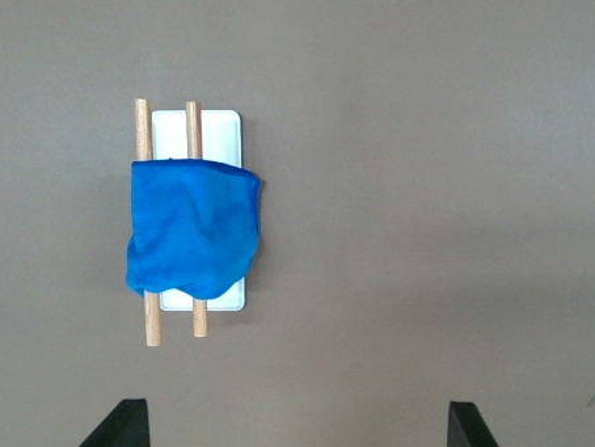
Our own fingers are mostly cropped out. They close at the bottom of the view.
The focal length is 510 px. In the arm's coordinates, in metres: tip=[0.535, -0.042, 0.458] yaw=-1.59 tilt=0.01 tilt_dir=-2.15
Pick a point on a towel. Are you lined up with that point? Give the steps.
Towel: pixel (193, 241)
Going straight down, the gripper lands at: (320, 256)
Gap right in the image ≈ -0.121 m
Gap up in the image ≈ 0.033 m
Image right, in the arm's axes = (cos(yaw), sin(yaw)) = (cos(-1.59), sin(-1.59)) = (-0.019, -1.000)
Image up, in the arm's axes = (-sin(yaw), cos(yaw)) = (1.000, -0.019)
Move = gap right × image right + gap up × image up = -0.121 × (-0.019, -1.000) + 0.033 × (1.000, -0.019) = (0.035, 0.120) m
Target = tip + move = (0.535, -0.042) + (0.035, 0.120) = (0.570, 0.078) m
Distance to move = √(0.035² + 0.120²) = 0.125 m
Lined up (within 0.02 m)? 0.125 ≥ 0.02, so no
